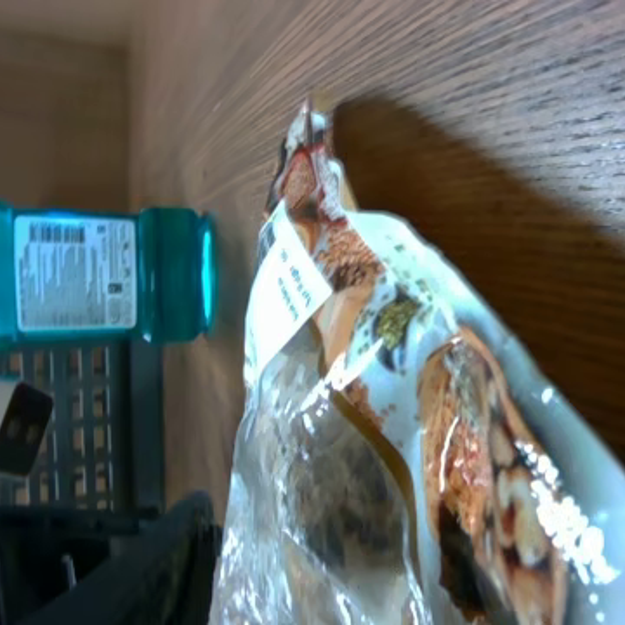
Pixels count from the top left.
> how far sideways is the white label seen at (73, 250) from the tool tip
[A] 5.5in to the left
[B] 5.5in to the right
A
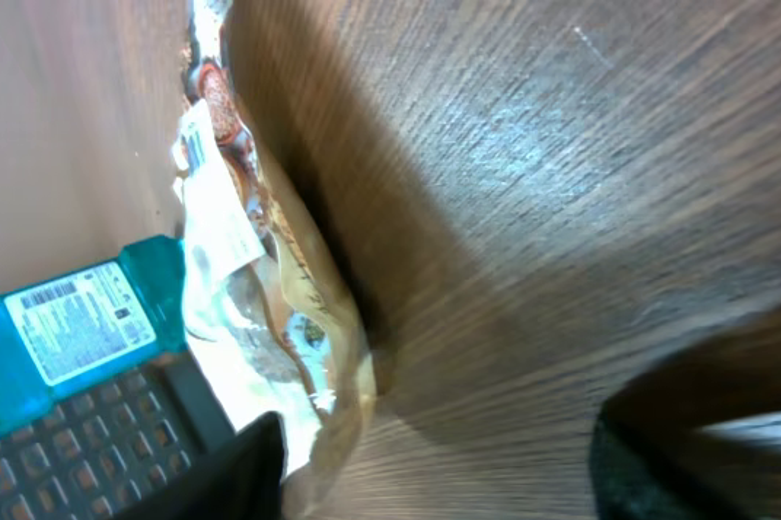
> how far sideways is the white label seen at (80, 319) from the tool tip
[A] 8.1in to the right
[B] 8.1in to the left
B
